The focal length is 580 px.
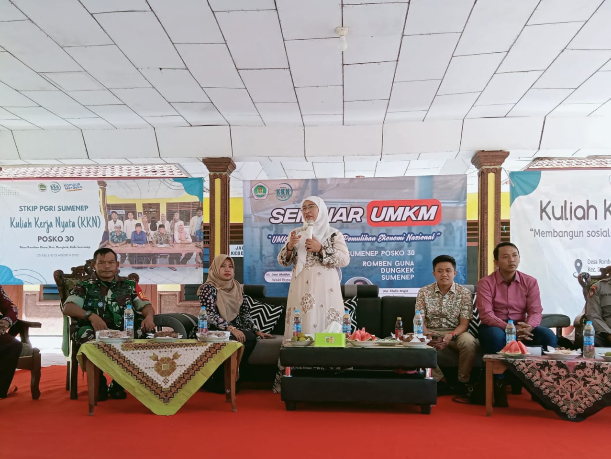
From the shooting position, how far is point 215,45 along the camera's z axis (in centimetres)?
423

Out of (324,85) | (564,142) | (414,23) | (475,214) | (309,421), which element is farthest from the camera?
(475,214)

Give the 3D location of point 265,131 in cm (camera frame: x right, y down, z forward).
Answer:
(-44, -108, 633)

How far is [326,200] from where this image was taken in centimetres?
637

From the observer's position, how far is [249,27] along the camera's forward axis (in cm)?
392

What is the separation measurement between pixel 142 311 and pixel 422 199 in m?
3.36

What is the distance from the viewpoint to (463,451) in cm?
268

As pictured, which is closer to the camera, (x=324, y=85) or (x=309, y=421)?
(x=309, y=421)

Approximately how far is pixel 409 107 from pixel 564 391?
322cm

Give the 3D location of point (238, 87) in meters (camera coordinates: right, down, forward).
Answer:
(-0.60, -1.26, 5.15)

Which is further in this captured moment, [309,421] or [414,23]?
[414,23]

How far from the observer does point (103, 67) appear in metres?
4.62

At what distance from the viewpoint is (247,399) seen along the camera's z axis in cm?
394

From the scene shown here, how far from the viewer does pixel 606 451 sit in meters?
2.70

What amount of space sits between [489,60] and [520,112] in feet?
5.21

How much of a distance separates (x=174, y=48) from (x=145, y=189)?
107 inches

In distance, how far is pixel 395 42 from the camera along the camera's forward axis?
13.7 feet

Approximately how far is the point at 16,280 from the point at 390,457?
561 centimetres

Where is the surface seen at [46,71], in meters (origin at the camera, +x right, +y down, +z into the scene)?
(-2.11, -1.29, 4.68)

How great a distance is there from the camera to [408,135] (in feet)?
20.3

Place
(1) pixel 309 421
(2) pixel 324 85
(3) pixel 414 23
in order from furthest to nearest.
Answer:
(2) pixel 324 85 > (3) pixel 414 23 > (1) pixel 309 421

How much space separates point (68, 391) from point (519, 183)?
4.88 metres

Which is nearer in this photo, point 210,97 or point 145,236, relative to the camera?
point 210,97
